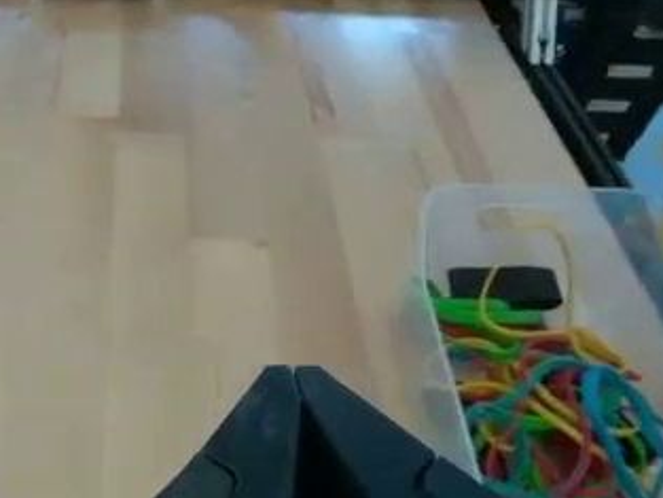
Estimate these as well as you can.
the spot at pixel (9, 1) z distance from camera (cm): 54.6
distance between the spot at pixel (331, 174) and the spot at pixel (123, 291) (cm): 17.0
the spot at pixel (522, 196) z distance from camera (cm): 49.8
lens-to-spot at pixel (181, 359) distance (cm): 35.0
range to the spot at pixel (335, 467) (cm): 7.6
